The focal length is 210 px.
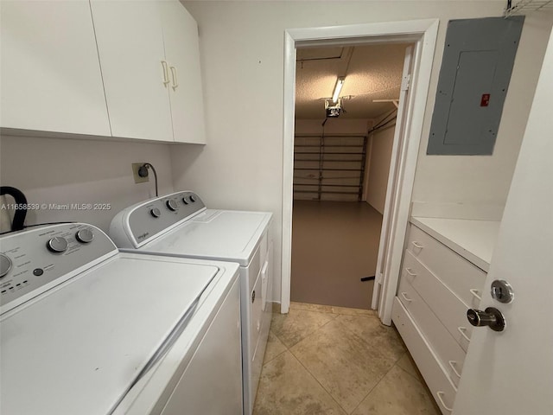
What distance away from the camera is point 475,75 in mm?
1247

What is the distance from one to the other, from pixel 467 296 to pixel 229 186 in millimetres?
1520

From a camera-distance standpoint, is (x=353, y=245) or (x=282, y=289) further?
(x=353, y=245)

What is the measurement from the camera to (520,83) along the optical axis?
1236 millimetres

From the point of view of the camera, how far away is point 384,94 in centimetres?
348

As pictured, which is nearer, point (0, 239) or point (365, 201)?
point (0, 239)

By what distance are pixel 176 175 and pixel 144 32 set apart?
940 mm

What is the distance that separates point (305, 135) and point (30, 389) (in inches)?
261

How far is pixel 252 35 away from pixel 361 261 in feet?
8.44

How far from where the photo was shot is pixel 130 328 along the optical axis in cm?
51

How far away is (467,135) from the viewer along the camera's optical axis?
4.36ft

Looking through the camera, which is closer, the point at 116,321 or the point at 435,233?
the point at 116,321

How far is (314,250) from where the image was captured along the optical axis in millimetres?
3035

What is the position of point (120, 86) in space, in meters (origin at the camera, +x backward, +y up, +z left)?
(-0.81, 0.46, 0.59)

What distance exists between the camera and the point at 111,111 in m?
0.77

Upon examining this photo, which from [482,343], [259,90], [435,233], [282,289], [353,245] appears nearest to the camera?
[482,343]

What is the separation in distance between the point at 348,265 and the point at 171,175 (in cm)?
217

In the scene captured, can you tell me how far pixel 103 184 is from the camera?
42.6 inches

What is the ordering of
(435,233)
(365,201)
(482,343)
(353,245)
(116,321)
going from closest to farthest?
(116,321)
(482,343)
(435,233)
(353,245)
(365,201)

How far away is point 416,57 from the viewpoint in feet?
4.26

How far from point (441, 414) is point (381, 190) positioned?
4.63 m

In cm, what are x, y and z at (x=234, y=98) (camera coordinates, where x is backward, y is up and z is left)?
(-149, 76, 29)

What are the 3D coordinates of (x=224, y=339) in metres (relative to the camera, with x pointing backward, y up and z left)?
(-0.70, -0.43, 0.17)
